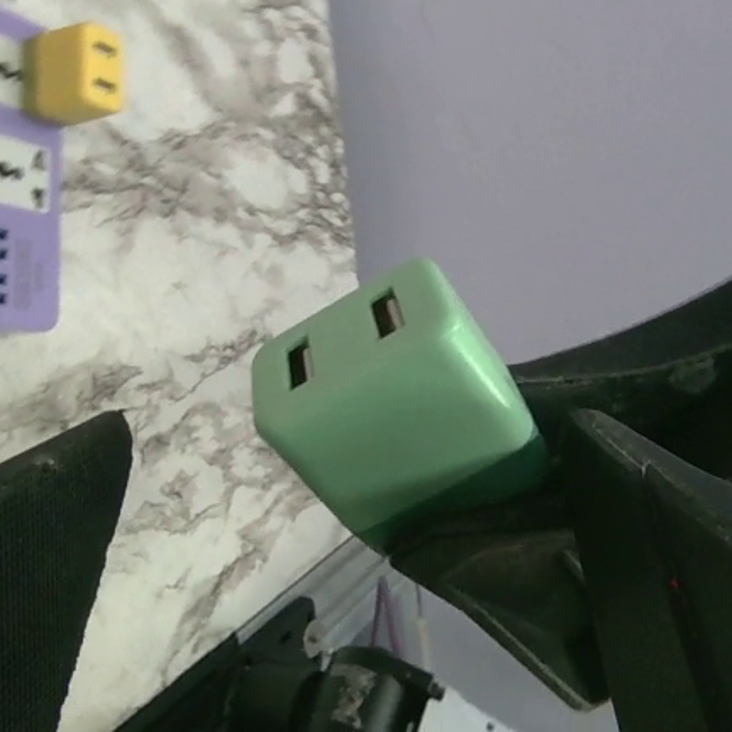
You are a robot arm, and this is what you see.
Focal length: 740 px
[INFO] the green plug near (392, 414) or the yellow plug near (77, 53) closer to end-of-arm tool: The green plug.
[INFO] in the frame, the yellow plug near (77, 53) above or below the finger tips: Above.
